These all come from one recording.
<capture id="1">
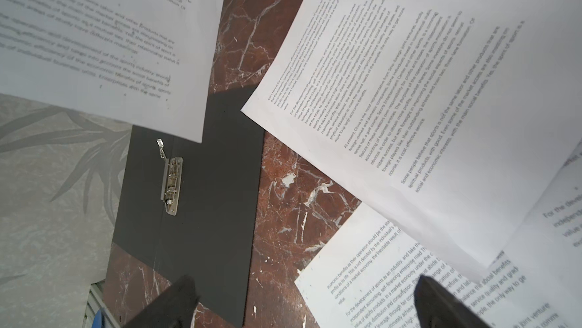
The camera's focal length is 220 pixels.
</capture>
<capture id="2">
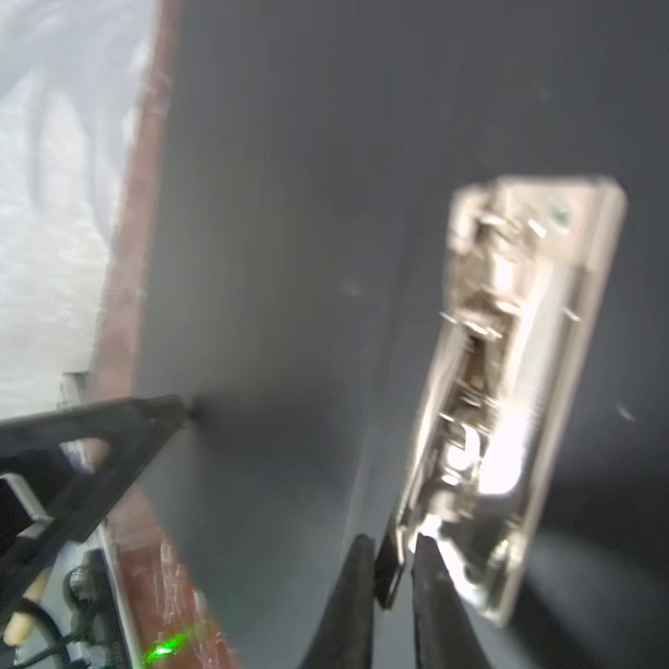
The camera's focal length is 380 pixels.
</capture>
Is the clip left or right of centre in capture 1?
left
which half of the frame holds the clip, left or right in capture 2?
right
